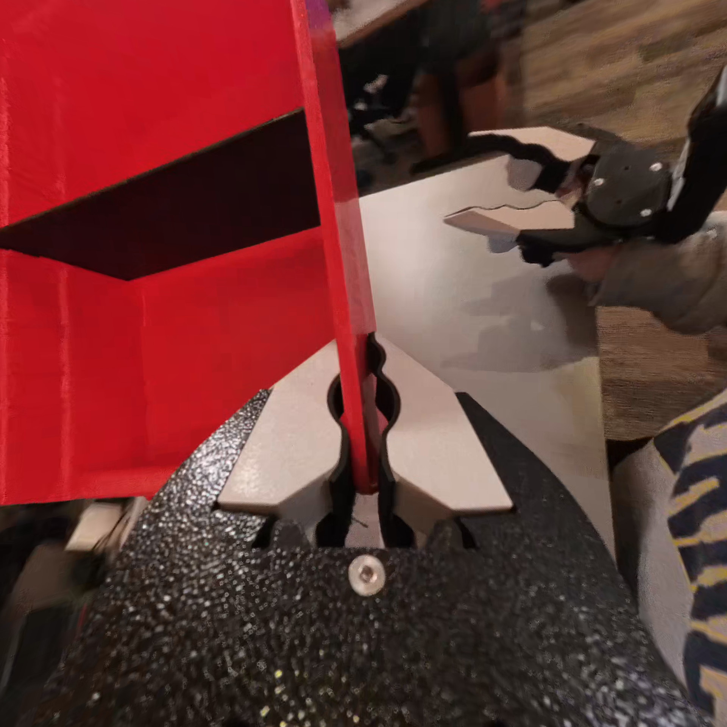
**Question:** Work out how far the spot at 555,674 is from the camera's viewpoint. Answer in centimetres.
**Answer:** 4.0

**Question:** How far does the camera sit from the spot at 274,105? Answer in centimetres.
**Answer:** 21.3

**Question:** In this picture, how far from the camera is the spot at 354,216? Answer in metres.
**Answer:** 0.152

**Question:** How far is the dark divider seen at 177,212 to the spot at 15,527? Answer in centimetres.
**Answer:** 224.3

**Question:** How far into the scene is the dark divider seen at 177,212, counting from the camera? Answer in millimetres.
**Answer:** 165

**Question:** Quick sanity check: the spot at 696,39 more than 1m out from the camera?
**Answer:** Yes

